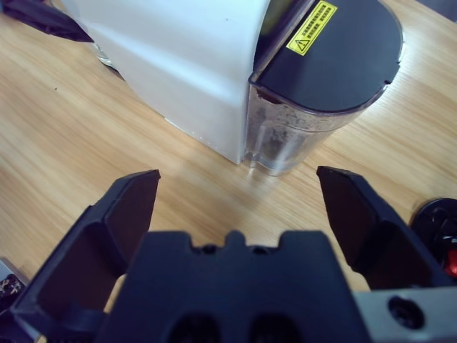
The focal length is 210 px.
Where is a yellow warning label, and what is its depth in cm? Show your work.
Position in the image: (302, 41)
Endpoints: (304, 21), (320, 33)
Apparent size = √((320 − 304)² + (33 − 21)²) = 20 px
True size ≈ 1.2 cm
Depth = focal length × true size ÷ apparent size = 210 × 1.2 ÷ 20 = 12.6 cm
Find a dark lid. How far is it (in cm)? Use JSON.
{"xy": [350, 62], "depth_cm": 12.5}
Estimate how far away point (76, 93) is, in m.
0.309
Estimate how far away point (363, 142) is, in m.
0.293
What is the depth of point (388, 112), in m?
0.301
